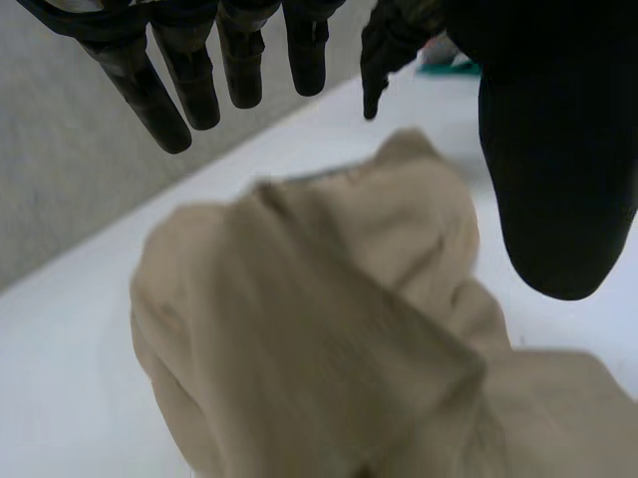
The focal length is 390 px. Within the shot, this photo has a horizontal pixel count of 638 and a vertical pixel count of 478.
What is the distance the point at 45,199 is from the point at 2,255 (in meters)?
0.12

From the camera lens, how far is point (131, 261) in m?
0.55

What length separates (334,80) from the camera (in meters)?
0.87

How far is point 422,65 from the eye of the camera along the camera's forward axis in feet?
2.33

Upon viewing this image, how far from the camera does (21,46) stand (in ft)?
1.85

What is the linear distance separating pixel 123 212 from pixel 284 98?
1.297ft

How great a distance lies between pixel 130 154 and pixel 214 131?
6.37 inches

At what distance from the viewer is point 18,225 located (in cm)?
64.7

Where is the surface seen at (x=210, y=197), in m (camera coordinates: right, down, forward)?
(-0.176, -0.072, 0.631)

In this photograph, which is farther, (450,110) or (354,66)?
(354,66)

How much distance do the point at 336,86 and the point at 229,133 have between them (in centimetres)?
27.2

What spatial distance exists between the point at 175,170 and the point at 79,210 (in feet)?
0.59

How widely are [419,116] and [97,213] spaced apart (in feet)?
1.90

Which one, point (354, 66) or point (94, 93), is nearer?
point (94, 93)

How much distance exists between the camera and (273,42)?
766mm

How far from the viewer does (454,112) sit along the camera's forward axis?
535 mm

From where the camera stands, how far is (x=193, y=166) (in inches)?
30.21

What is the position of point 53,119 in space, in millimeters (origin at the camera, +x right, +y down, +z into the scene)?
(-425, -197, 618)

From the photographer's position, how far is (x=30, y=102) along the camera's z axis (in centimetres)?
59.5

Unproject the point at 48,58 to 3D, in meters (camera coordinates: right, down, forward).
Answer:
(-0.410, -0.279, 0.586)
